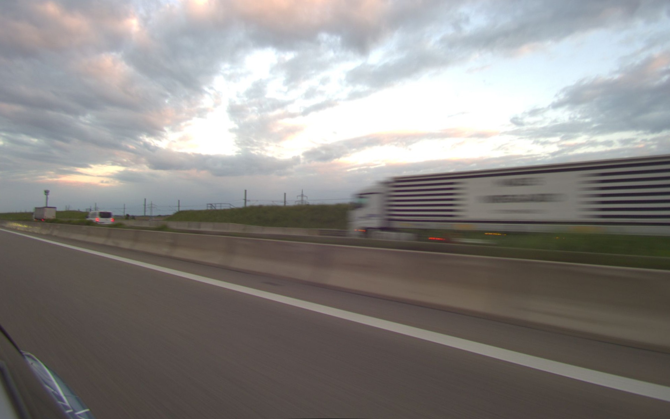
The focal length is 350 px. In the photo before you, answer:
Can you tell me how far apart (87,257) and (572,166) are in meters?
19.0

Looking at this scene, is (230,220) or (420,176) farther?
(230,220)

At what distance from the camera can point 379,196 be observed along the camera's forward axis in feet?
67.5

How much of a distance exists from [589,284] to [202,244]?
30.6ft

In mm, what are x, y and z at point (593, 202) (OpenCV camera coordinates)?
(10497, -237, 13843)

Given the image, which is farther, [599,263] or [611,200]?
[611,200]

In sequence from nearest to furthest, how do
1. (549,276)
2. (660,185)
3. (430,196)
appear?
(549,276), (660,185), (430,196)

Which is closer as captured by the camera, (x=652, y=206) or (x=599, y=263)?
(x=599, y=263)

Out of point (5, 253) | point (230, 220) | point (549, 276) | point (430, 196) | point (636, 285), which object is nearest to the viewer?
point (636, 285)

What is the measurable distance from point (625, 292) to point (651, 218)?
1209 centimetres

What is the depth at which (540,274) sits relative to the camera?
451cm

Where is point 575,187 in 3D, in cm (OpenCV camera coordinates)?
(1008, -83, 1426)

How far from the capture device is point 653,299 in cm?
378

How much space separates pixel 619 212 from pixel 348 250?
12.6 metres

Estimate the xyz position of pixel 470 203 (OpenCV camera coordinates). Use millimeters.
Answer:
(6915, -221, 17058)

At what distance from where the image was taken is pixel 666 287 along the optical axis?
12.2ft

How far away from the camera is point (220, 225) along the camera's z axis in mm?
43846

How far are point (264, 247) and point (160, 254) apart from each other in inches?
223

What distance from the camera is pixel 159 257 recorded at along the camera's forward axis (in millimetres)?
11883

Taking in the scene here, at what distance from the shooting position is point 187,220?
59372 millimetres

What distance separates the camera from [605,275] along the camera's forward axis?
13.4ft

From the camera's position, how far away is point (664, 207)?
12421 millimetres

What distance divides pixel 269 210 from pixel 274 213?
1882 millimetres
